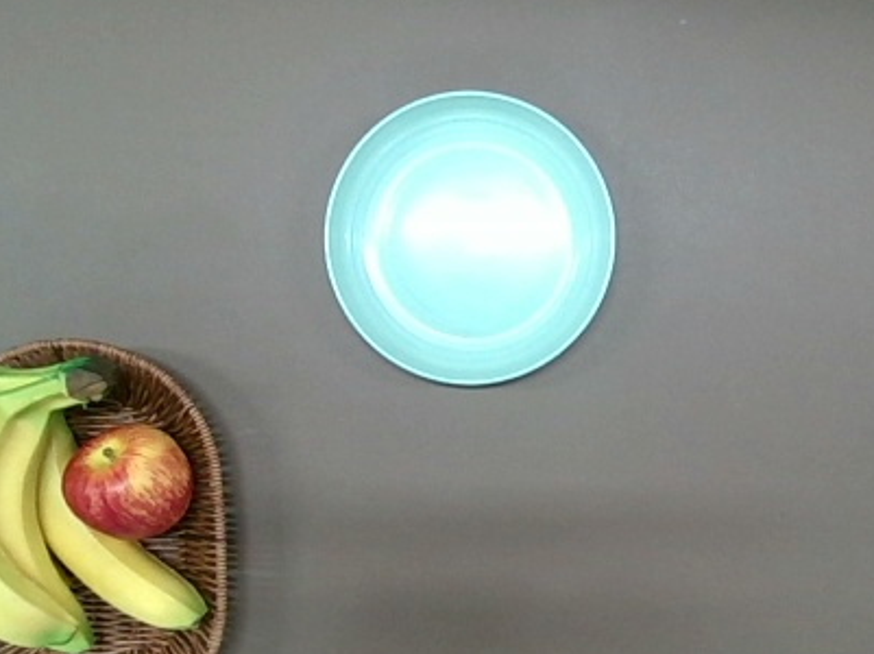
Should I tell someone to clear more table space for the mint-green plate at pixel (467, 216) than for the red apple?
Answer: yes
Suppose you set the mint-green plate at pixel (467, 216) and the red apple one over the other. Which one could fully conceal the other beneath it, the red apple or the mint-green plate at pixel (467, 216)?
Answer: the mint-green plate
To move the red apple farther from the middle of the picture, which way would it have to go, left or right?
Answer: left
